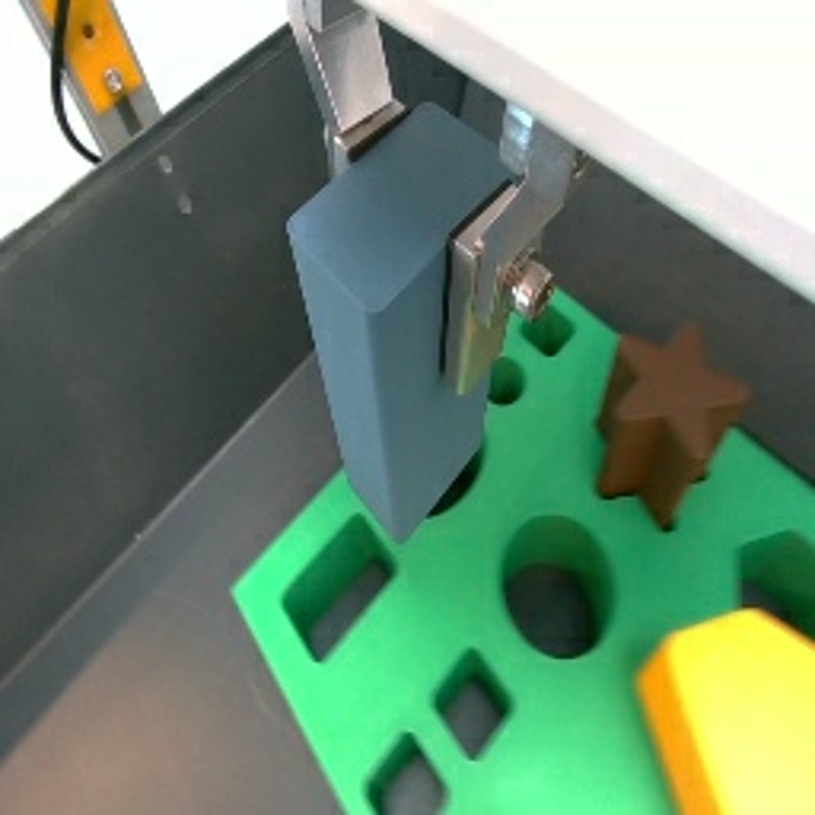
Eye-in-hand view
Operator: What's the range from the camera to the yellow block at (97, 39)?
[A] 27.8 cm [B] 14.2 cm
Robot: A
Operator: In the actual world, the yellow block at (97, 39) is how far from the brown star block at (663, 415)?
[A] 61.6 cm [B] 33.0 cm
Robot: B
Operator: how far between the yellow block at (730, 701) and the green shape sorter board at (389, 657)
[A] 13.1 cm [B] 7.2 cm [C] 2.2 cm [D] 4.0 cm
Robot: A
